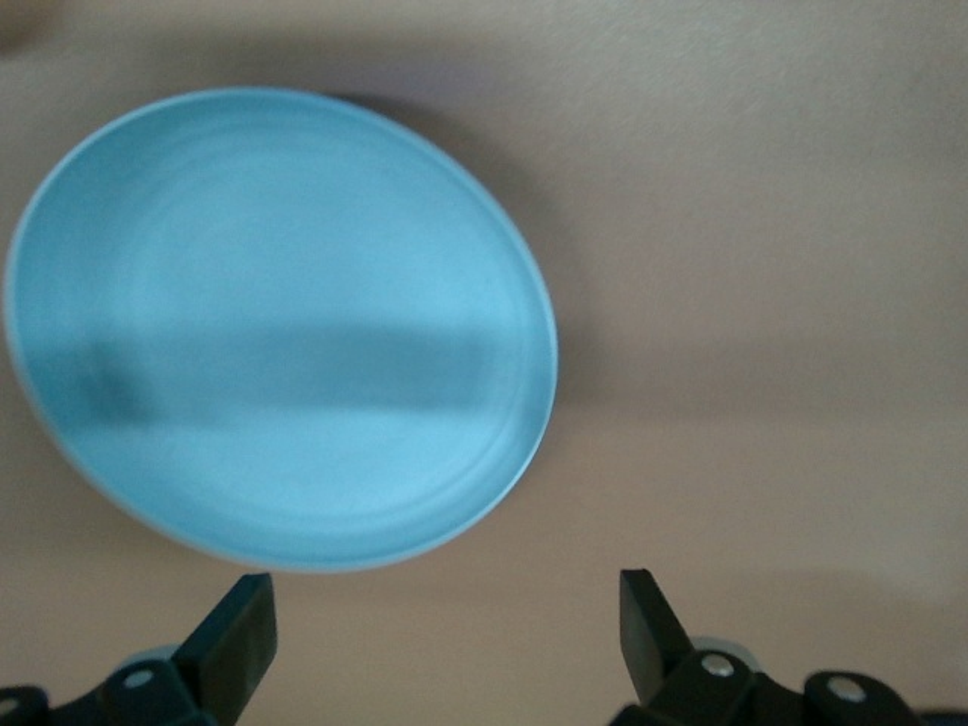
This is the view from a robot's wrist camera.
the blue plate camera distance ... 9 inches.
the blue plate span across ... 8 inches.
